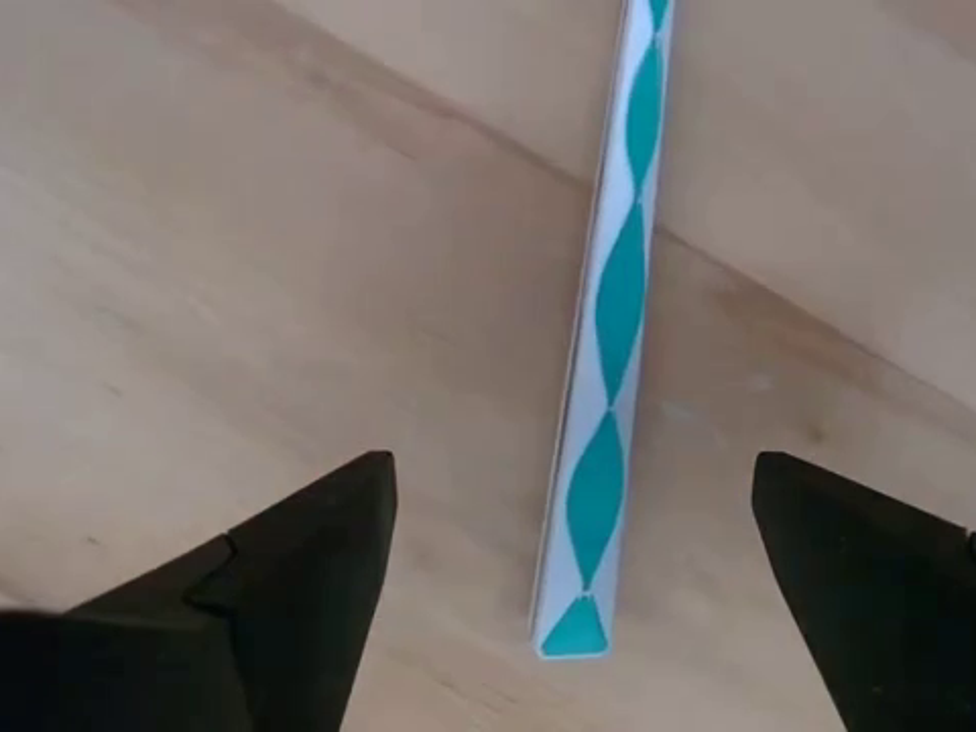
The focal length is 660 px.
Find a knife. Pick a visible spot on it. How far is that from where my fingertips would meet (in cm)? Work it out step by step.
Where the fingertips would meet: pixel (581, 487), depth ~ 11.0 cm
Knife: pixel (604, 356), depth ~ 11.2 cm
Ahead = object depth - fingertip depth = 11.2 - 11.0 = 0.2 cm
Right of the fingertips ~ 0.4 cm
Down from the fingertips ~ -2.2 cm
Distance = sqrt(ahead**2 + right**2 + down**2) = sqrt(0.2**2 + 0.4**2 + (-2.2)**2) = 2.2 cm
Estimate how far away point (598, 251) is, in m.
0.108
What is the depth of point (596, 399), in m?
0.114
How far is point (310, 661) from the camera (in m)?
0.075
